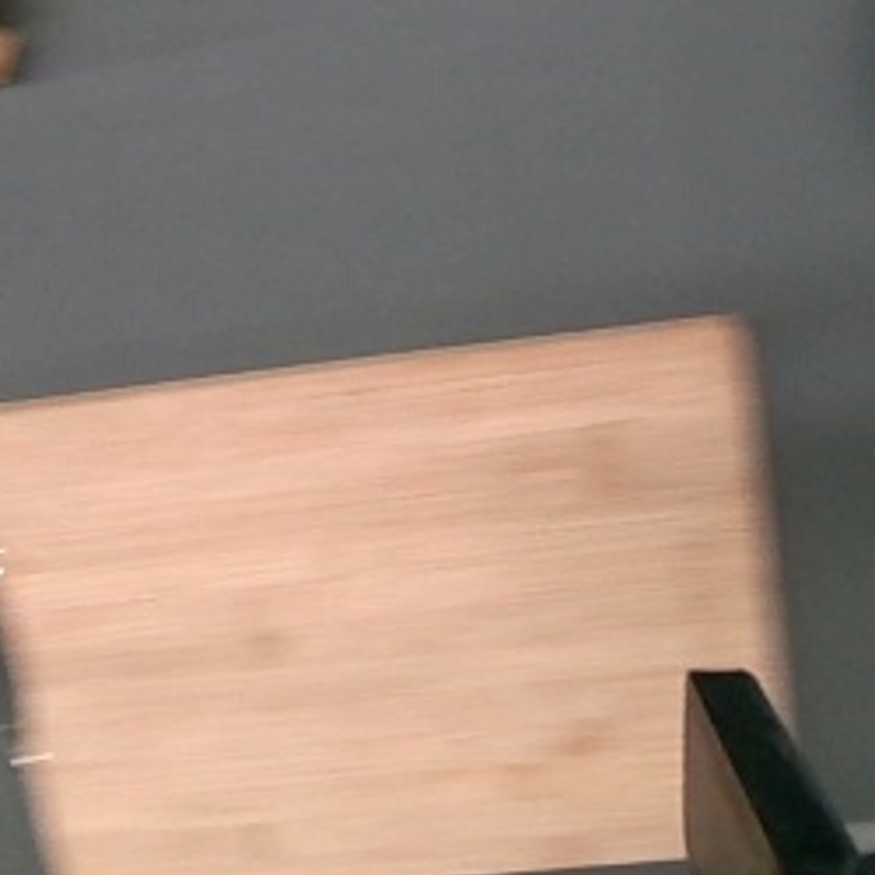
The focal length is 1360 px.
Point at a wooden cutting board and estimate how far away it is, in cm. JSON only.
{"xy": [348, 621], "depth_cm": 58.5}
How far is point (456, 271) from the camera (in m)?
0.561
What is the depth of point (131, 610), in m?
0.594
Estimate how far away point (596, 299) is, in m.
0.558
